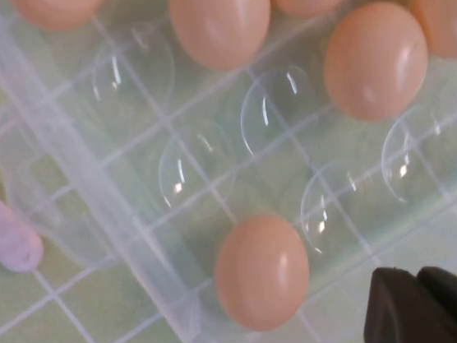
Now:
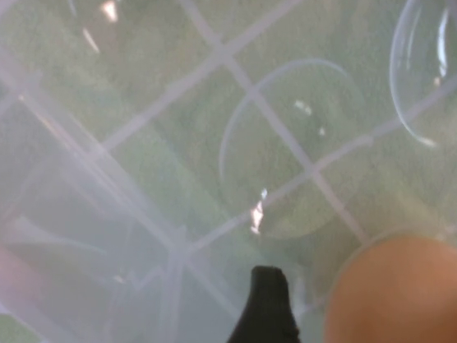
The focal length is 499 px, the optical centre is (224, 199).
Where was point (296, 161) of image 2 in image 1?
[201, 179]
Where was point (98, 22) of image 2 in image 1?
[104, 101]
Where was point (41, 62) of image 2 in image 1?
[71, 119]
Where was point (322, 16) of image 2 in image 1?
[212, 104]
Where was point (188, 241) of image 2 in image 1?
[138, 228]
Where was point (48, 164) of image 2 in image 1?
[64, 175]
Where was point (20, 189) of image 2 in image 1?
[44, 190]
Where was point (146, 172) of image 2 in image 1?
[118, 182]
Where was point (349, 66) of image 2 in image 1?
[226, 129]
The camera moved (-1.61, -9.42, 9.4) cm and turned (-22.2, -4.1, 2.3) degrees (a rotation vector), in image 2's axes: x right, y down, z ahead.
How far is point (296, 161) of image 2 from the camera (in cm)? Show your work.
Same point in image 1: (201, 179)
Lens distortion: small
Without the rotation = (201, 179) rotated by (22.2, 4.1, -2.3) degrees = (232, -28)
Disparity in y = -28 - 161 = -189 px
Pixels from centre = -28 - 199 = -227 px
Depth = (focal length × move down - pixels from centre × move ahead) / disparity = (499 × (-9.42) - (-227) × 9.4) / (-189) = (-4700.58 - (-2133.8)) / (-189) = -2566.78 / (-189) = 13.6 cm
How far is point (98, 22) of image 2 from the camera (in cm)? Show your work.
Same point in image 1: (104, 101)
Lens distortion: small
Without the rotation = (104, 101) rotated by (22.2, 4.1, -2.3) degrees = (116, -120)
Disparity in y = -120 - 22 = -142 px
Pixels from centre = -120 - 199 = -319 px
Depth = (focal length × move down - pixels from centre × move ahead) / disparity = (499 × (-9.42) - (-319) × 9.4) / (-142) = (-4700.58 - (-2998.6)) / (-142) = -1701.98 / (-142) = 12.0 cm
